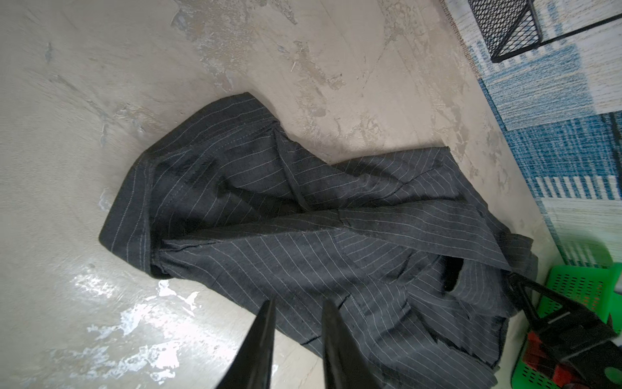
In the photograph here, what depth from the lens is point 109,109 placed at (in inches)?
7.05

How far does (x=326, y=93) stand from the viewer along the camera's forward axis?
26.1 cm

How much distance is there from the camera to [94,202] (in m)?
0.177

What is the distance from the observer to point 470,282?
338 millimetres

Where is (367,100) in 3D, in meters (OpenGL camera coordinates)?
(0.090, 0.108, -0.286)

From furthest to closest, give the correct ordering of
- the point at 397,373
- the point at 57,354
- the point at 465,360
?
the point at 465,360 > the point at 397,373 > the point at 57,354

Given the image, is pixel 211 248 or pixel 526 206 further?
pixel 526 206

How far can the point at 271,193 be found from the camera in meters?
0.224

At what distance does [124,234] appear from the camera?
154 millimetres

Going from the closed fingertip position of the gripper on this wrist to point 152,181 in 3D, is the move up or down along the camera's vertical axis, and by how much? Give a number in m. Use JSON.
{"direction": "up", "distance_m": 0.056}

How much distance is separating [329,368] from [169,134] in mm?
193

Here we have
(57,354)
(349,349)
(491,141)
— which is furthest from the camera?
(491,141)

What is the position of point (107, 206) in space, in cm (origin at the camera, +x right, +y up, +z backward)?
(-15.9, -1.4, -18.1)

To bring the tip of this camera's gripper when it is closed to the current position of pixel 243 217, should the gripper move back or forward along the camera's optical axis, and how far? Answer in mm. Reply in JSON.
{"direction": "forward", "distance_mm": 114}

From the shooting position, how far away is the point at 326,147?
0.264m

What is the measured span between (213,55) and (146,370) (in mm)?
280

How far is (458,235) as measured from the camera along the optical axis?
315mm

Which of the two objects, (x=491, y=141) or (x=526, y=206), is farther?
(x=526, y=206)

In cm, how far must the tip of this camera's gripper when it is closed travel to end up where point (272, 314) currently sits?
1.5

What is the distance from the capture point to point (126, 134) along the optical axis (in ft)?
0.605

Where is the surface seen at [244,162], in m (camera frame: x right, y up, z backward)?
(-0.052, 0.023, -0.208)

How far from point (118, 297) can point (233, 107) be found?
184 millimetres

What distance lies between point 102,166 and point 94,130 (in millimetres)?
27

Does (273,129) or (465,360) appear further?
(465,360)

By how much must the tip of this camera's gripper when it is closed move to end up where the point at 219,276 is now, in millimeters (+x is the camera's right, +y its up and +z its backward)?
(-74, -27, -110)

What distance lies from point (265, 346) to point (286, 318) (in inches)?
7.21

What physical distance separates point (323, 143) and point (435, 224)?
192mm
